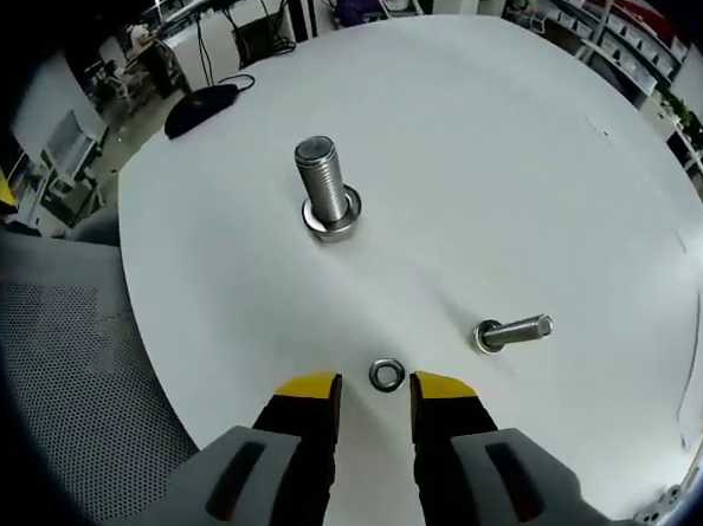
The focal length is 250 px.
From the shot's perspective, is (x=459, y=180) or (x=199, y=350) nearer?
(x=199, y=350)

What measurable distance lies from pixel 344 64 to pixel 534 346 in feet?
1.20

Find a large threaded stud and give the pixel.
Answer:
(326, 195)

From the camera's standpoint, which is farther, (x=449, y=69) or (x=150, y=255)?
(x=449, y=69)

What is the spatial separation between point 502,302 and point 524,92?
0.30 metres

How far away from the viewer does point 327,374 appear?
10.1cm

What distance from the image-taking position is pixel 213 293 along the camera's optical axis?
0.509 ft

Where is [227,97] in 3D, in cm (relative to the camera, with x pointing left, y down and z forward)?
(16.0, -20.9, 23.8)

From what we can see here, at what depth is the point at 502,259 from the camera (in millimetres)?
143

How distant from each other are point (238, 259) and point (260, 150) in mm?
106

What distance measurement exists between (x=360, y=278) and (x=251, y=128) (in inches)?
7.76

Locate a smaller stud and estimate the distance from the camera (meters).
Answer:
[513,331], 0.090 meters

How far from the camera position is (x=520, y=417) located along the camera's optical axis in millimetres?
105

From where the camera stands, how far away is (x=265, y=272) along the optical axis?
156 mm

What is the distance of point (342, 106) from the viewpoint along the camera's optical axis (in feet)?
0.70

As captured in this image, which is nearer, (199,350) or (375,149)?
(199,350)

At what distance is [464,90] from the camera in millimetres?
215

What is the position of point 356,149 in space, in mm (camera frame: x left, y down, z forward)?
(-4, -91, 187)

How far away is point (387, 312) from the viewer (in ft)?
0.46

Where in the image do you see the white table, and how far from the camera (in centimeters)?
(539,160), 17.1 centimeters

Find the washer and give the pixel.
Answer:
(386, 376)
